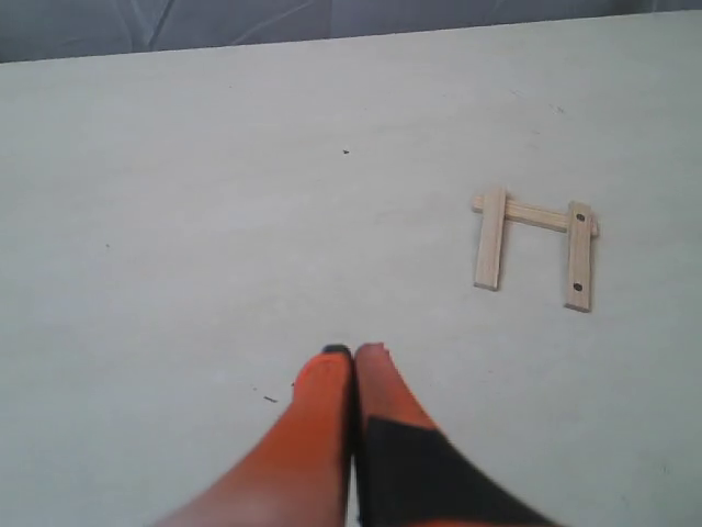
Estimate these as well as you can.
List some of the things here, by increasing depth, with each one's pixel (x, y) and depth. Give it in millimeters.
wooden stick: [495, 201]; 471 mm
wooden stick: [528, 214]; 478 mm
wooden stick: [579, 214]; 485 mm

